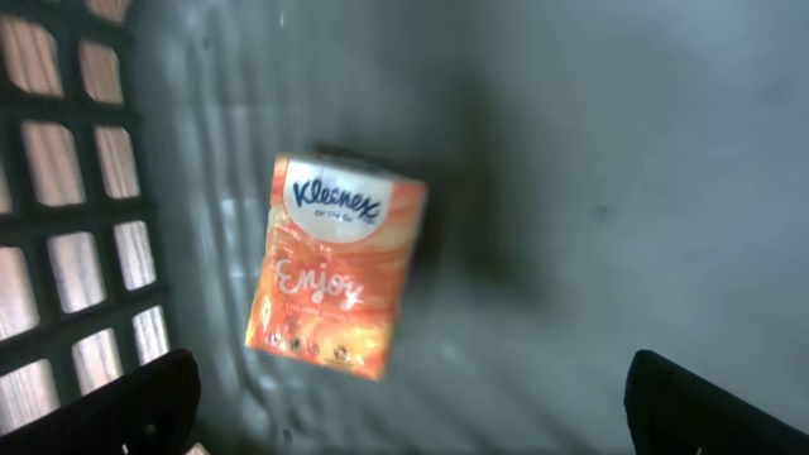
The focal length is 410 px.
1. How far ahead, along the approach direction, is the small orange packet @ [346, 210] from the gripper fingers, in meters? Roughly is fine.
About 0.05 m along the axis.
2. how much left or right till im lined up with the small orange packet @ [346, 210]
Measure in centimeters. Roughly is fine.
2 cm left.
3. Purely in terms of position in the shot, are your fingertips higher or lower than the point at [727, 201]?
The fingertips are lower in the shot.
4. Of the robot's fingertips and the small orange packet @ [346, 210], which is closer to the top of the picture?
The small orange packet @ [346, 210] is nearer the top of the picture than the robot's fingertips.
